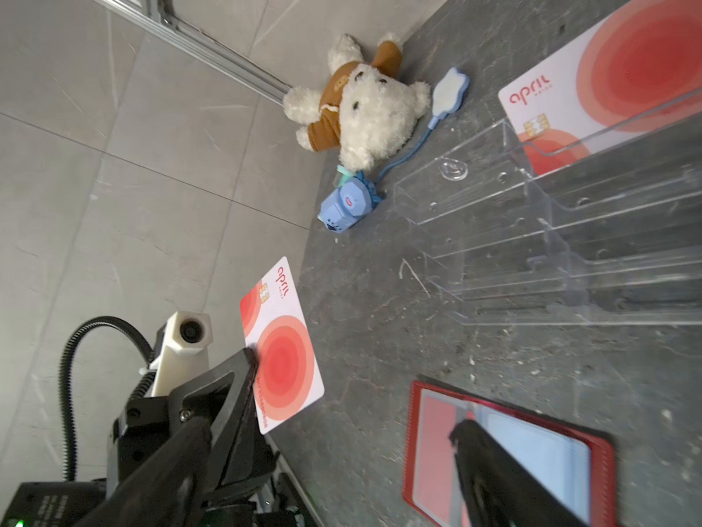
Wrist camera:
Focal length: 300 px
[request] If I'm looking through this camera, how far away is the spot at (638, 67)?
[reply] The spot at (638, 67) is at a depth of 143 millimeters.
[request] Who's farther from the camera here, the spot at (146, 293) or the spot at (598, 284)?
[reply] Of the spot at (146, 293) and the spot at (598, 284), the one with the larger depth is the spot at (146, 293).
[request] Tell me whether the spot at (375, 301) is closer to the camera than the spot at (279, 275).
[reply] no
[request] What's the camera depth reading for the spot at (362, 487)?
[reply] From the lens, the spot at (362, 487) is about 346 millimeters away.
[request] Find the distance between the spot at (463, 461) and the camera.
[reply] In this image, the depth of the spot at (463, 461) is roughly 92 millimeters.
